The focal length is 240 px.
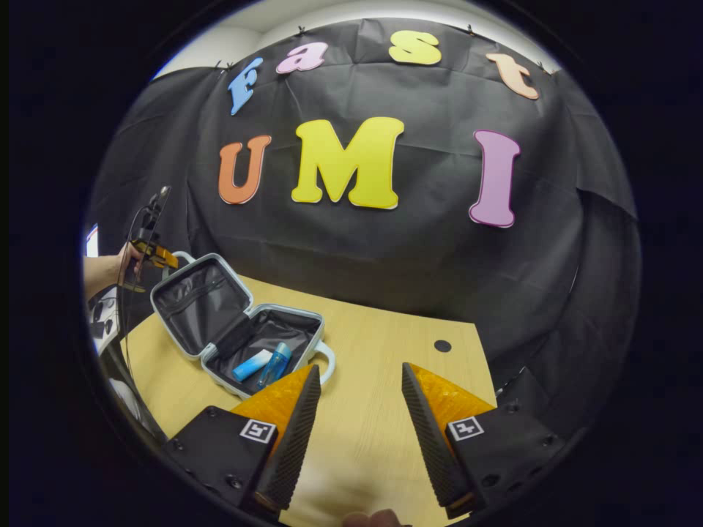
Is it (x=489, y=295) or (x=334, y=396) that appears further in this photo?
(x=489, y=295)

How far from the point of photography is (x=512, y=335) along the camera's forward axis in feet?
2.40

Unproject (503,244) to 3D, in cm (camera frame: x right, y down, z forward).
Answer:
(47.7, -7.9, 65.2)

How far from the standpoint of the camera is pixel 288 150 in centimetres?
73.7

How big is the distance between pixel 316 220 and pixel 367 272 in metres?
0.26

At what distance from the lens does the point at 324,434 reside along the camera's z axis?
0.34 metres

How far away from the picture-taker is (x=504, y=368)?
0.79 metres

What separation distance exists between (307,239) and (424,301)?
0.46 metres

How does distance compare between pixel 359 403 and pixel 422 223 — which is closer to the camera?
pixel 359 403

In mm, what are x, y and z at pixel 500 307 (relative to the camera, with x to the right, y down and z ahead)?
(522, 162, 714)

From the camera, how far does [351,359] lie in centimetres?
56.4

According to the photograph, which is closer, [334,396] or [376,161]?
[334,396]

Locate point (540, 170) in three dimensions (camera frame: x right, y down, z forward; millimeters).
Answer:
(607, -365, 546)

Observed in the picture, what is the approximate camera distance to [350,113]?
636 millimetres

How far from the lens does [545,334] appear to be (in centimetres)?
69.3

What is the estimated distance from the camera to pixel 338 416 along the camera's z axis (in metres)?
0.39

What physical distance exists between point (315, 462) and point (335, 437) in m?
0.07

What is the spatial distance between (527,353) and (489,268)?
503 millimetres

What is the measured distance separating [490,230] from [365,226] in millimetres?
394

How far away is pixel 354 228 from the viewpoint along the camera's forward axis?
75.9cm

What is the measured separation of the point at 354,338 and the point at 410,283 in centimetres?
27.8
